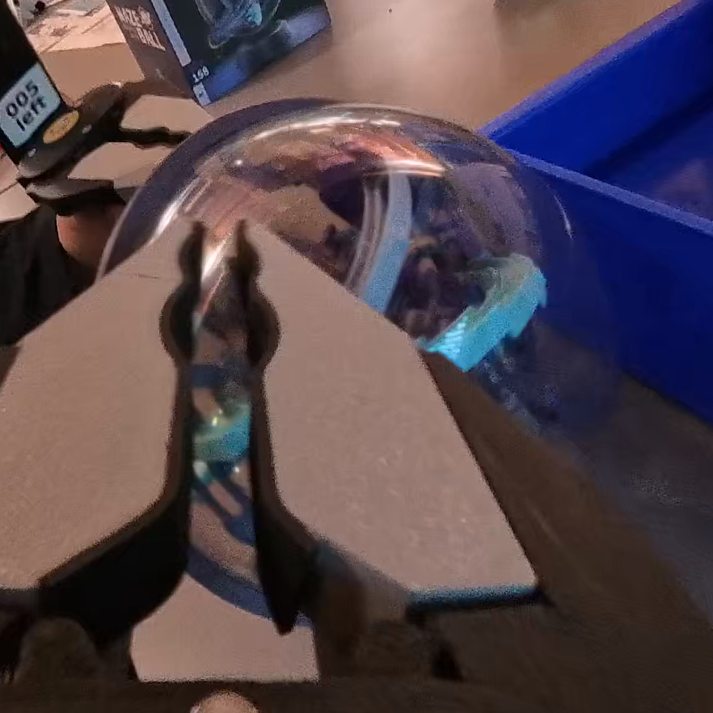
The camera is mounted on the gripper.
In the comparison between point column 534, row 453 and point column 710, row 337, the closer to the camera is point column 534, row 453.
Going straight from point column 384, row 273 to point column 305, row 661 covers 158 millimetres.
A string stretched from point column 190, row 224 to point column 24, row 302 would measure 323 millimetres.
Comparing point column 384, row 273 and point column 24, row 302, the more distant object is point column 24, row 302.
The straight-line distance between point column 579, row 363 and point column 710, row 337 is 71 millimetres.
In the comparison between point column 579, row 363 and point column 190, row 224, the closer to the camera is point column 190, row 224.
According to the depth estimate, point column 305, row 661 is 242 millimetres from the camera.
